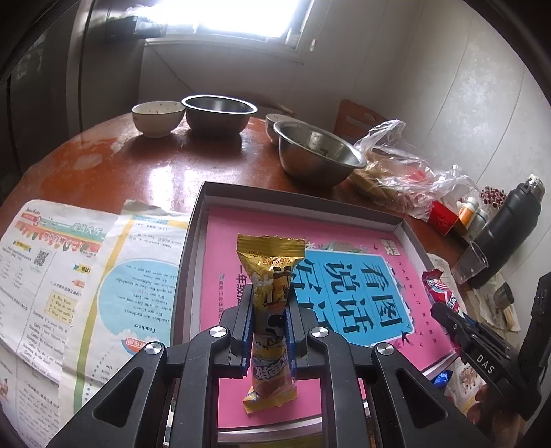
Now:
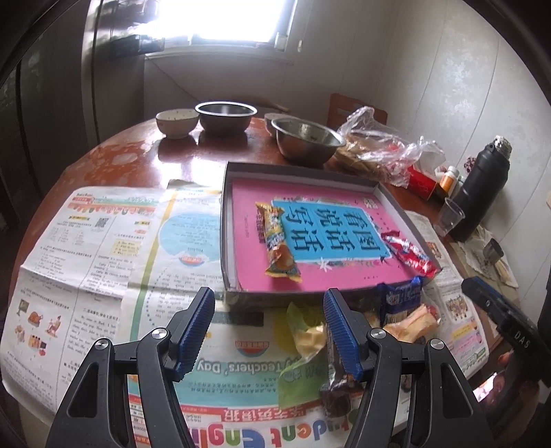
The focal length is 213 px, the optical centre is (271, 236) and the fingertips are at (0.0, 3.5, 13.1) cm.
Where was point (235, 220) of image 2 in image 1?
[205, 278]
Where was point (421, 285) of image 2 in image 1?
[447, 383]
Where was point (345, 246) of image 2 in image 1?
[361, 326]
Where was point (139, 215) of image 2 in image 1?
[81, 255]
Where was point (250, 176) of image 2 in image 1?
[235, 203]
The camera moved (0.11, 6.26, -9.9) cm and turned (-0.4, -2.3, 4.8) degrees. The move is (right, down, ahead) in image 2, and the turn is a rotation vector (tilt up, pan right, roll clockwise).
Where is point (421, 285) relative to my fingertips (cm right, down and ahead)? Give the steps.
In image 1: (447, 383)
Lens distortion: too large to triangulate
Depth by eye ≈ 20.1 cm
Right of the camera ≈ 17.8 cm
Down from the camera ≈ 5.9 cm
From the fingertips = (right, down, depth) - fingertips = (17.8, 5.9, 20.1) - (0.0, 3.5, 13.1) = (17.8, 2.4, 7.0) cm
Would the fingertips close on that exact spot? no
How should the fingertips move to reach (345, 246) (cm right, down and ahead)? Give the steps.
In image 1: (361, 326)
Lens distortion: too large to triangulate
Depth by eye ≈ 27.3 cm
Right of the camera ≈ 9.9 cm
Down from the camera ≈ 1.4 cm
From the fingertips = (right, down, depth) - fingertips = (9.9, 1.4, 27.3) - (0.0, 3.5, 13.1) = (9.9, -2.1, 14.2) cm
Would the fingertips close on that exact spot? no
